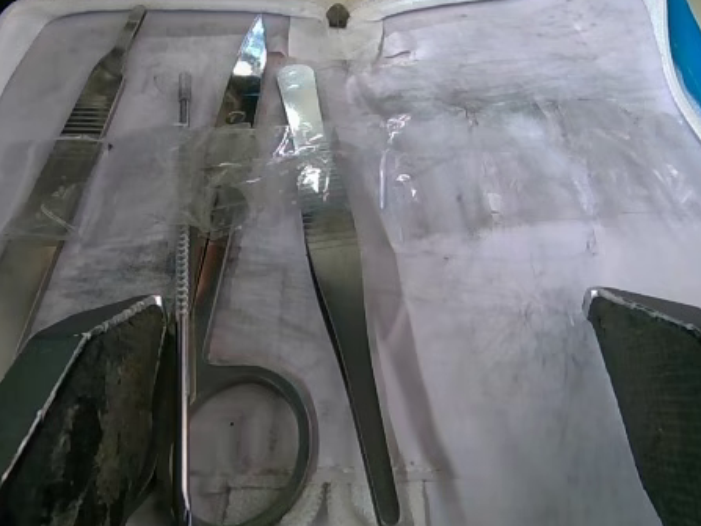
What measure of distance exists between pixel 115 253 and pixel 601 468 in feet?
0.28

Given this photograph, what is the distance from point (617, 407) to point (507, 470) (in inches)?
0.74

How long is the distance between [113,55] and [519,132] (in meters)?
0.10

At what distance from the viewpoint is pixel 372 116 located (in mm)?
135

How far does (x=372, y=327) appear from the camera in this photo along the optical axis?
0.10m

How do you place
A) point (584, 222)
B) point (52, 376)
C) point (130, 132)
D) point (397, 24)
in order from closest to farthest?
point (52, 376) → point (584, 222) → point (130, 132) → point (397, 24)

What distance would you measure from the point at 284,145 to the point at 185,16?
6.9 cm

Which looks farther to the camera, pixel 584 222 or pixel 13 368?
pixel 584 222

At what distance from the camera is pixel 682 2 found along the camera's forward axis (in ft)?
0.53

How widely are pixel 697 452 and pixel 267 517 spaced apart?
0.175 feet

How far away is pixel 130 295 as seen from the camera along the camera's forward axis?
105mm

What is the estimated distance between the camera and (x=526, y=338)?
3.82 inches

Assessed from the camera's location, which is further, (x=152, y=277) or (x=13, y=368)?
(x=152, y=277)

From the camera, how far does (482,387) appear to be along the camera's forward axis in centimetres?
9.2

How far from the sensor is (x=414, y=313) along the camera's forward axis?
0.331 feet

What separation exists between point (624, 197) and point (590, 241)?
0.01m

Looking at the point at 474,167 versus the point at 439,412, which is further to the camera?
the point at 474,167

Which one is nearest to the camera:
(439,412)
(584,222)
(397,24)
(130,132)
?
(439,412)

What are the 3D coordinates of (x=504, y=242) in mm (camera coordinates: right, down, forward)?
(27, -4, 109)

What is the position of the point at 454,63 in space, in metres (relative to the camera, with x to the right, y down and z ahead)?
(0.024, -0.047, 0.147)

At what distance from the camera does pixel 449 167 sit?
4.82 inches

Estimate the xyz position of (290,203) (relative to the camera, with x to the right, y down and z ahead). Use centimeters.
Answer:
(-1.1, -1.1, 11.8)

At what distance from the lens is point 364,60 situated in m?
0.15
